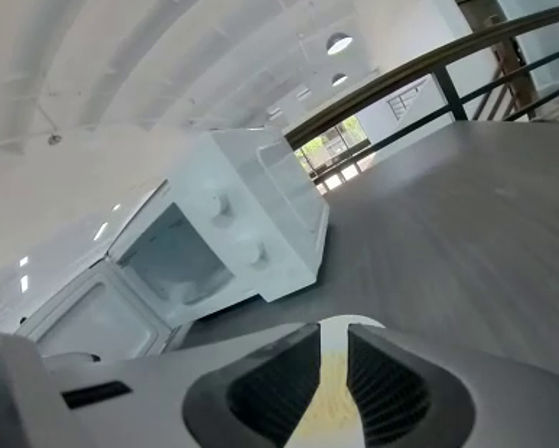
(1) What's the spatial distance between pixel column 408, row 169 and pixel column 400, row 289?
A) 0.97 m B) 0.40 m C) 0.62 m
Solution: B) 0.40 m
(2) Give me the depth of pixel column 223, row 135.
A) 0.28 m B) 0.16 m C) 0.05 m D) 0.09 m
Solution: A) 0.28 m
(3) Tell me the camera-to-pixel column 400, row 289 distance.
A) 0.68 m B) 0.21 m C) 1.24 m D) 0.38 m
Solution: B) 0.21 m
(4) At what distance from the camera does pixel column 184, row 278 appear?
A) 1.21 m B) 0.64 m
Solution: B) 0.64 m
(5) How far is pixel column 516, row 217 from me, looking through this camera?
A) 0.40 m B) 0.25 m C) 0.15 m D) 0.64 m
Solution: C) 0.15 m
